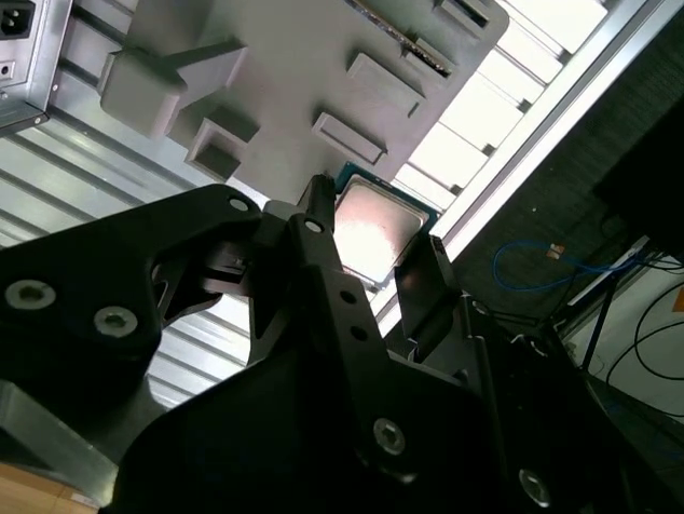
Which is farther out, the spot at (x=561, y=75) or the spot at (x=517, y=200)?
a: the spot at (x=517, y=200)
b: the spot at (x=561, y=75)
a
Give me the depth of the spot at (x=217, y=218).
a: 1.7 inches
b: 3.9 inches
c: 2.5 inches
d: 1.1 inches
b
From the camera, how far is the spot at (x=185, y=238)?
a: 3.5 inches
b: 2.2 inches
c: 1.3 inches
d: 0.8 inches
a
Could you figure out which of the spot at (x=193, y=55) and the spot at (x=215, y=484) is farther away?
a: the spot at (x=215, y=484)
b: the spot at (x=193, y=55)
b
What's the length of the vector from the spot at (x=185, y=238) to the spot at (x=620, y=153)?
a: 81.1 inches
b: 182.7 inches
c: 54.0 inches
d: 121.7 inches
c
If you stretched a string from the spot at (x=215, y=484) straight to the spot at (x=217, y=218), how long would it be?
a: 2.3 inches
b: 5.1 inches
a
